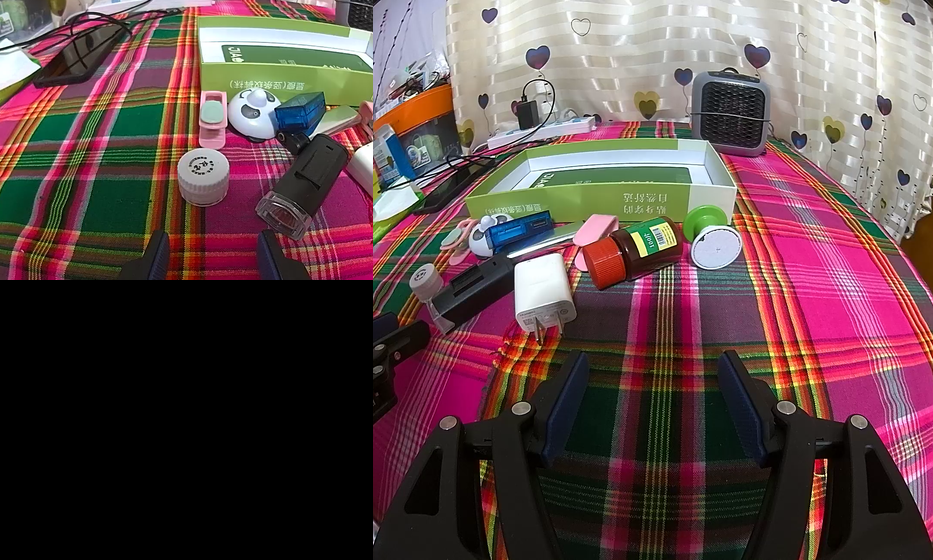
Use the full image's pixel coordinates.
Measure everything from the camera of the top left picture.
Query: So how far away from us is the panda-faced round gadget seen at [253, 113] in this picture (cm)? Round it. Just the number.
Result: 17
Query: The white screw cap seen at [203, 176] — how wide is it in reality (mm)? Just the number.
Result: 26
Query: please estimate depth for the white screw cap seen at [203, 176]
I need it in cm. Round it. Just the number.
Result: 13
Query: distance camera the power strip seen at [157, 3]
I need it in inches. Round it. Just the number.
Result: 18
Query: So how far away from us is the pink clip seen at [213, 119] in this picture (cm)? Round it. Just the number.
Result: 16
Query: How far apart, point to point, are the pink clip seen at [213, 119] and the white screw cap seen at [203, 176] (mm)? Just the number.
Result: 43
